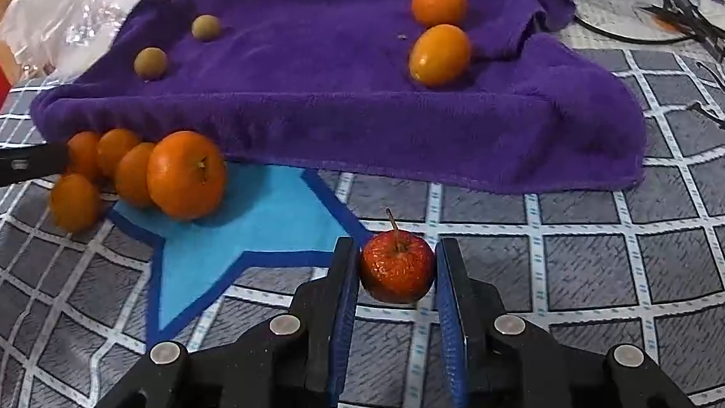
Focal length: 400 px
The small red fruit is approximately 23 millimetres in width.
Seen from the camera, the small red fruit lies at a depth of 107 millimetres.
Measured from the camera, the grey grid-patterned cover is 130 millimetres away.
